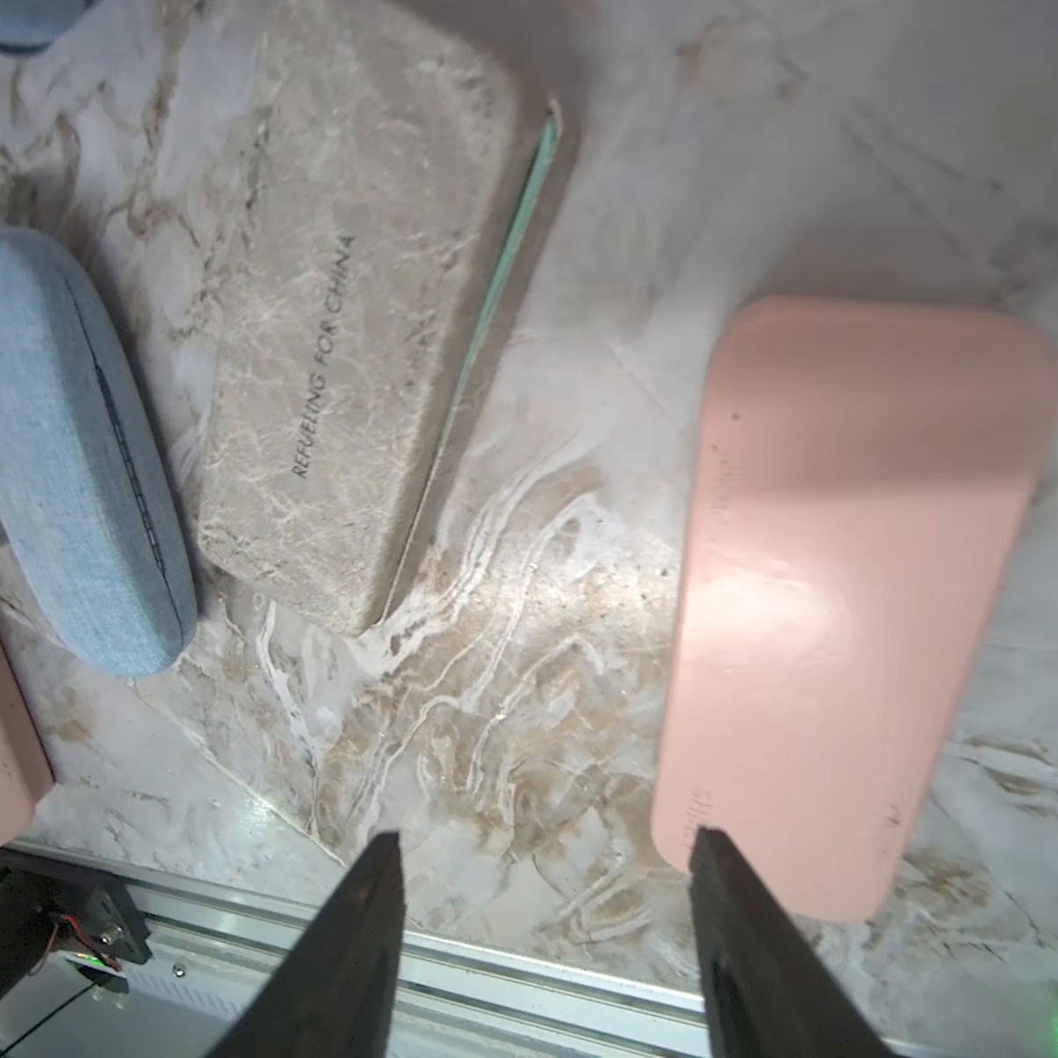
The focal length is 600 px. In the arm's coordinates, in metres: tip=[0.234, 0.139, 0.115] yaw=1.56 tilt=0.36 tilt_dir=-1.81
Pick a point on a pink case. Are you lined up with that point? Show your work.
Pink case: pixel (877, 420)
Going straight down, the gripper lands at: (669, 575)
Offset right in the image ≈ 0.045 m
Offset up in the image ≈ 0.055 m
Image right, in the arm's axes = (cos(yaw), sin(yaw)) = (cos(1.56), sin(1.56)) = (0.011, 1.000)
Image up, in the arm's axes = (-sin(yaw), cos(yaw)) = (-1.000, 0.011)
Move = offset right * image right + offset up * image up = 0.045 * (0.011, 1.000) + 0.055 * (-1.000, 0.011) = (-0.055, 0.046) m
New position = tip + move = (0.234, 0.139) + (-0.055, 0.046) = (0.179, 0.185) m
Length of the move = sqrt((-0.055)^2 + 0.046^2) = 0.072 m
Lined up (within 0.02 m)? 0.072 >= 0.02, so no
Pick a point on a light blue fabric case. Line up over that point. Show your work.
Light blue fabric case: pixel (37, 365)
Going straight down, the gripper lands at: (669, 575)
Offset right in the image ≈ -0.197 m
Offset up in the image ≈ 0.056 m
Image right, in the arm's axes = (cos(yaw), sin(yaw)) = (cos(1.56), sin(1.56)) = (0.011, 1.000)
Image up, in the arm's axes = (-sin(yaw), cos(yaw)) = (-1.000, 0.011)
Move = offset right * image right + offset up * image up = -0.197 * (0.011, 1.000) + 0.056 * (-1.000, 0.011) = (-0.058, -0.196) m
New position = tip + move = (0.234, 0.139) + (-0.058, -0.196) = (0.176, -0.057) m
Length of the move = sqrt((-0.058)^2 + (-0.196)^2) = 0.204 m
Lined up to begin with (within 0.02 m)? 0.204 >= 0.02, so no
